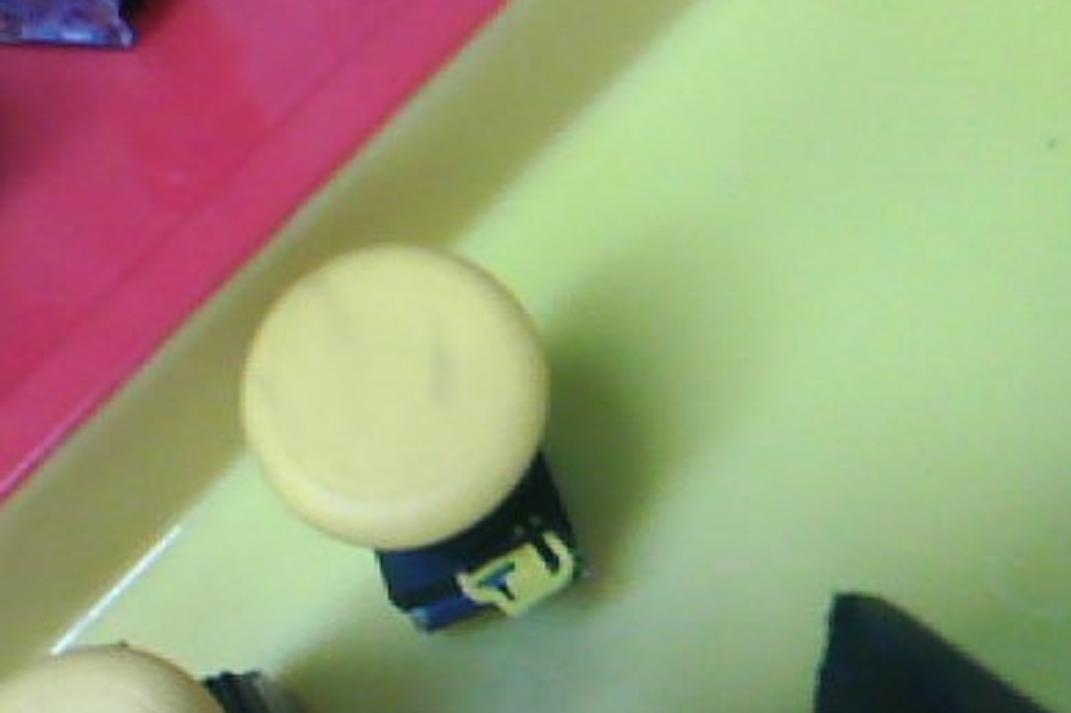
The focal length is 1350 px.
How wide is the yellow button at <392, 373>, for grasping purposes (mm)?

Close to 38 mm.

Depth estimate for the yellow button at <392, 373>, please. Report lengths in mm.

It's roughly 167 mm from the lens.

